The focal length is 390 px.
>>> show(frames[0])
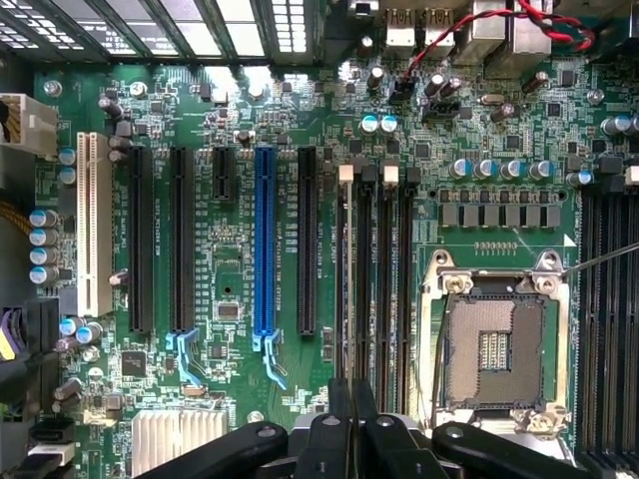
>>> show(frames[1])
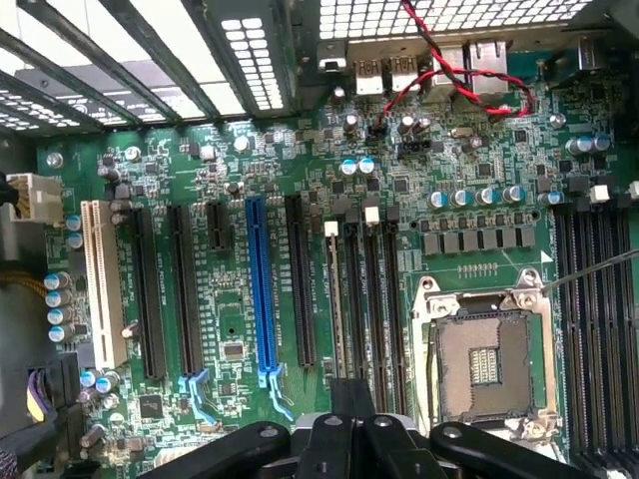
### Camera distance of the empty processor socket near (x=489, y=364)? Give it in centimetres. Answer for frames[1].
21.3

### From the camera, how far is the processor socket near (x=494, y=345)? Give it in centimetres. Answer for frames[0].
19.9

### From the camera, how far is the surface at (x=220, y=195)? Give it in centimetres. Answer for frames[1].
21.2

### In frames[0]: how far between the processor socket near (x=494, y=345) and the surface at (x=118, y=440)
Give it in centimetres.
19.8

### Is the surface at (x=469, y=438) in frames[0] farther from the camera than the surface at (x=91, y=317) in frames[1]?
Nope

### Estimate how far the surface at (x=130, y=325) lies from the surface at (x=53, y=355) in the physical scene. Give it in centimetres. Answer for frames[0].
3.9

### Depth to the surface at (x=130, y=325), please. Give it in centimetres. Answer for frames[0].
18.9

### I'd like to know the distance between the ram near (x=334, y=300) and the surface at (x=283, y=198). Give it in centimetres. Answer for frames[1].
6.2

